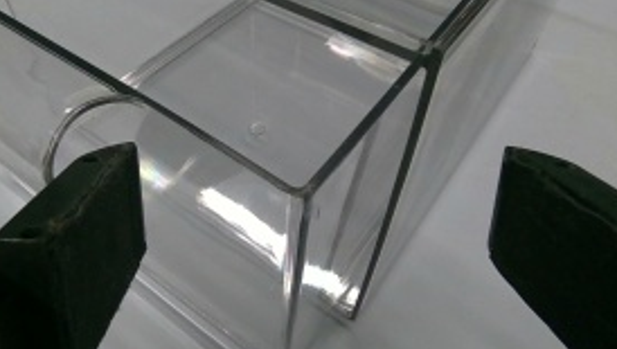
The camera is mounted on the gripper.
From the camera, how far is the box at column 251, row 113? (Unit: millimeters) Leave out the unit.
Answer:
230
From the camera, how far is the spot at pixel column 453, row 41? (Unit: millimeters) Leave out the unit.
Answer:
87
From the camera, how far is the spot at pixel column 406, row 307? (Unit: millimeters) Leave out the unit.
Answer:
174
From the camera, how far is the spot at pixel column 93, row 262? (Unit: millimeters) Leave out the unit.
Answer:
73
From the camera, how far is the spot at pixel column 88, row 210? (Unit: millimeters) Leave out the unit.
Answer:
71
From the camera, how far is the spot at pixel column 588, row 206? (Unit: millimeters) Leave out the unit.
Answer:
78
